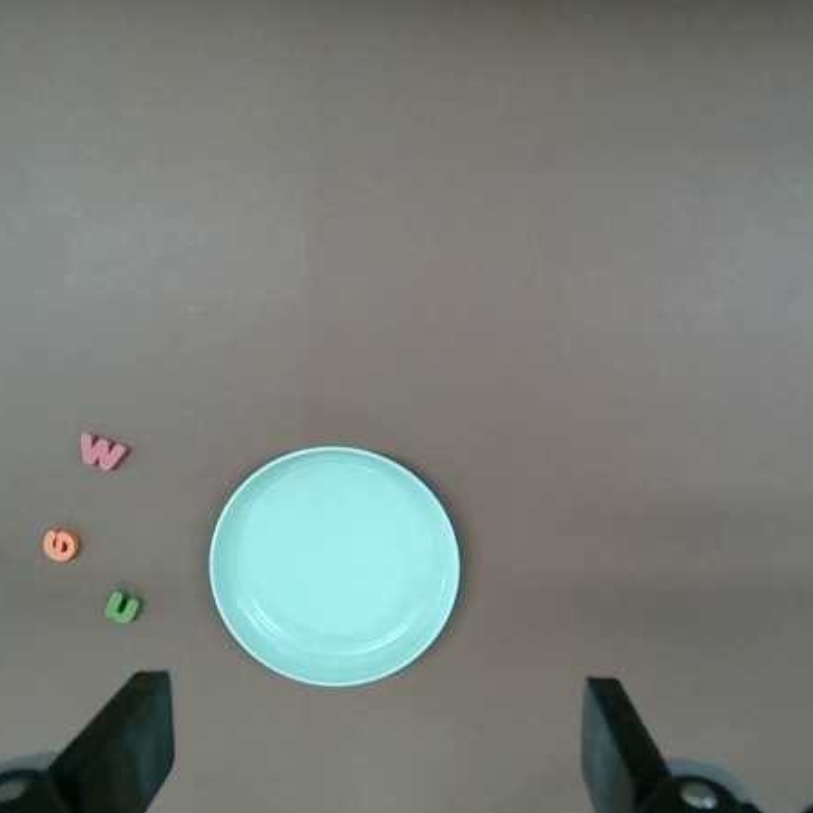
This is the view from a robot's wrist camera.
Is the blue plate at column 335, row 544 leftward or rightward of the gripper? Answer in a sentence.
For alignment with the blue plate at column 335, row 544, the direction of travel is left.
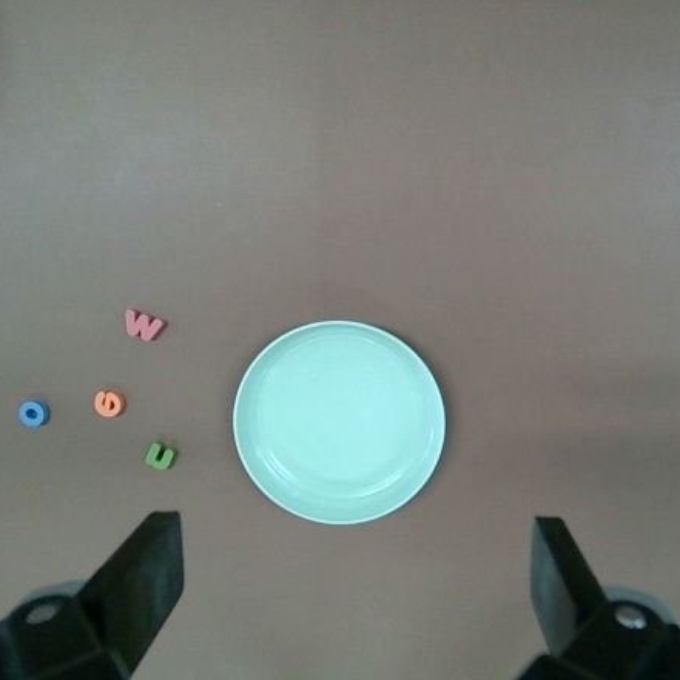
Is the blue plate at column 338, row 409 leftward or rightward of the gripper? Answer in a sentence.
For alignment with the blue plate at column 338, row 409, the direction of travel is left.
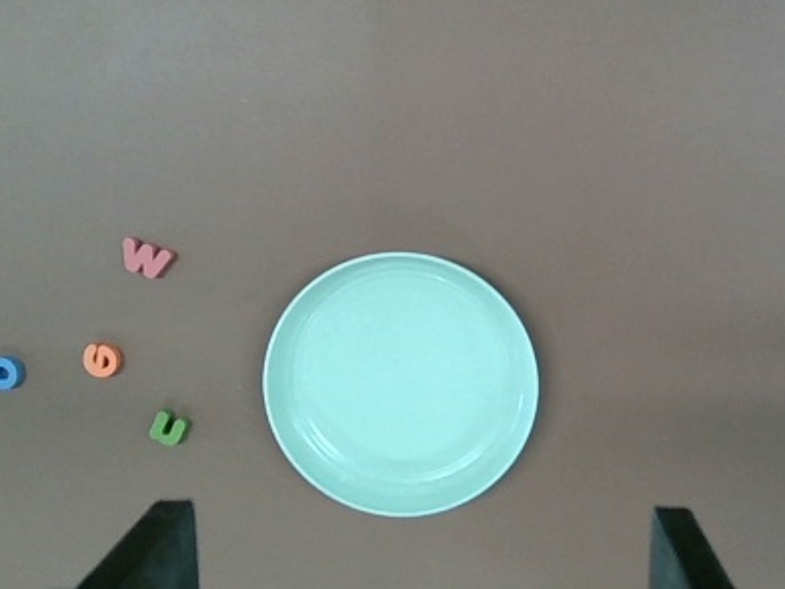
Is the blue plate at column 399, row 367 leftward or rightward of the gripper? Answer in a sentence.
For alignment with the blue plate at column 399, row 367, the direction of travel is left.
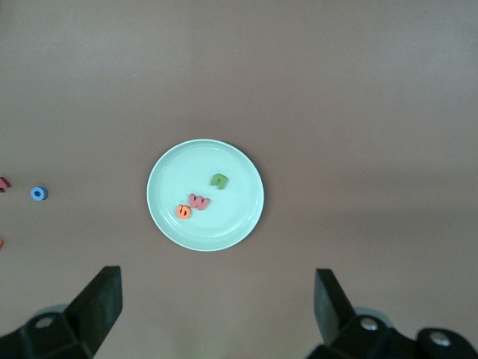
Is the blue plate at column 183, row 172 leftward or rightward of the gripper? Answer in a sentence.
For alignment with the blue plate at column 183, row 172, the direction of travel is left.
